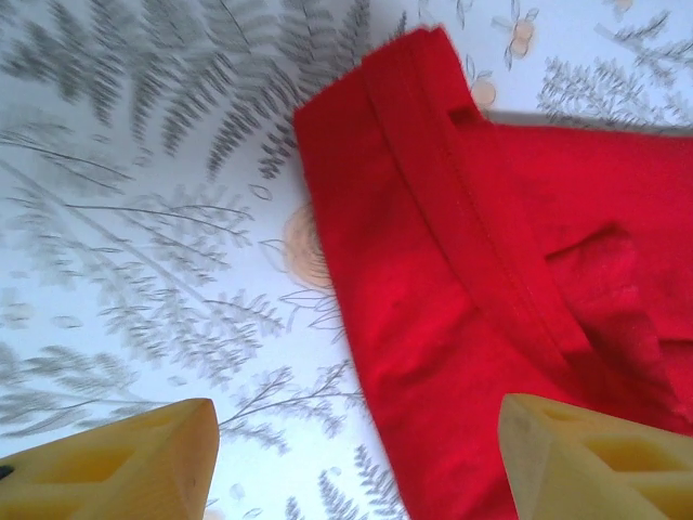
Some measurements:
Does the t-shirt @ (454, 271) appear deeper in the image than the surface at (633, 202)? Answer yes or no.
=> no
